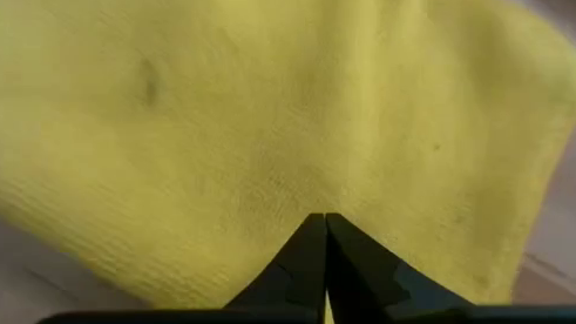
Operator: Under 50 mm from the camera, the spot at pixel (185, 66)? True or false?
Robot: False.
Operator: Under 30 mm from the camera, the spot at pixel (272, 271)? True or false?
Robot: False.
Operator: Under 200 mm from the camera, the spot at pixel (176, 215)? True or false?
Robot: True.
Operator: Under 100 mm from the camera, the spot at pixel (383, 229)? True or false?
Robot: False.
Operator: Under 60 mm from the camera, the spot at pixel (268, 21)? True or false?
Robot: False.
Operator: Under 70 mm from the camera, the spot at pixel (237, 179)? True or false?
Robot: False.
